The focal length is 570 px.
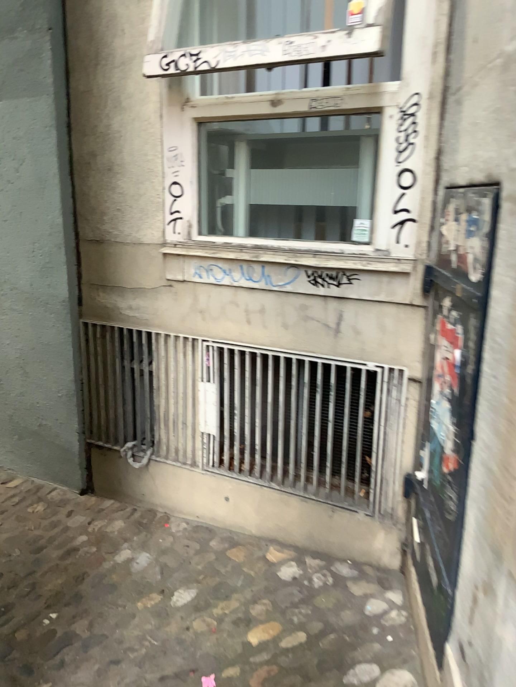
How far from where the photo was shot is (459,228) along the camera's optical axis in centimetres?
138

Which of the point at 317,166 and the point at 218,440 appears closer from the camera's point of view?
the point at 317,166

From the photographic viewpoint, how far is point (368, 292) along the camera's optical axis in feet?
6.50

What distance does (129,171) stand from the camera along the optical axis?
7.84ft

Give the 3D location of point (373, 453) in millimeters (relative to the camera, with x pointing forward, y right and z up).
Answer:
(2199, 448, -452)

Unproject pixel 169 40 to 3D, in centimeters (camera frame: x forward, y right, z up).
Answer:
(226, -35, 117)

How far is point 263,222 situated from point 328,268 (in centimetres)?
32

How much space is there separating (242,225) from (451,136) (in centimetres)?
90

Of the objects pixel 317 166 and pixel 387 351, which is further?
pixel 317 166

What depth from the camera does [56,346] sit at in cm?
280

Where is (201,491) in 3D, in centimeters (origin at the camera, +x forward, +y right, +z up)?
(255, -25, -69)

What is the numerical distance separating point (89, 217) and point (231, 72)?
87cm

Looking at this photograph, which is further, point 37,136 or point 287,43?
point 37,136

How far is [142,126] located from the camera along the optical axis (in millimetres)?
2311

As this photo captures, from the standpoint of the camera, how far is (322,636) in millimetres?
1879

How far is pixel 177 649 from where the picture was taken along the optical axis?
6.14 feet

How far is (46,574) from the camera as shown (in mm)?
2289

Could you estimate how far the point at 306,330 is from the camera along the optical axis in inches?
84.4

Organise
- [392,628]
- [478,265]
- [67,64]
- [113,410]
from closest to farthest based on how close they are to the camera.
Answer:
[478,265], [392,628], [67,64], [113,410]

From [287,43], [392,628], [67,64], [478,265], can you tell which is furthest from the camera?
[67,64]

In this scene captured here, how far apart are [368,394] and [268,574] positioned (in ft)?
2.60

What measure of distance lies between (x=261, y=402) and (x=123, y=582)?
87 centimetres

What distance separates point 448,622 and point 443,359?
28.1 inches
